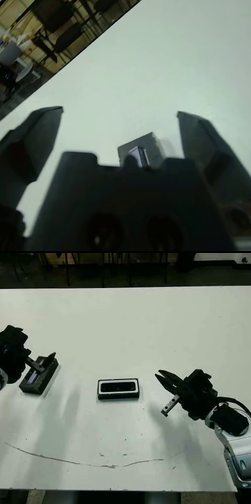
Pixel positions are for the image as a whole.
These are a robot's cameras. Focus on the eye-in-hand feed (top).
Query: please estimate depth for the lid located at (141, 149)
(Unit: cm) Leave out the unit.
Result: 18.5
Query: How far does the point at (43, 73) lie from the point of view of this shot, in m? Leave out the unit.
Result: 2.325
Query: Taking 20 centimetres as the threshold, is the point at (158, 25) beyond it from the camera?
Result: yes
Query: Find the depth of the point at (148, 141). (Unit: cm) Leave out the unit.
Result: 18.8
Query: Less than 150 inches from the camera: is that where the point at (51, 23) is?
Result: yes
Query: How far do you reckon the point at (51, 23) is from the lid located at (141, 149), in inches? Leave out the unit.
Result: 95.0
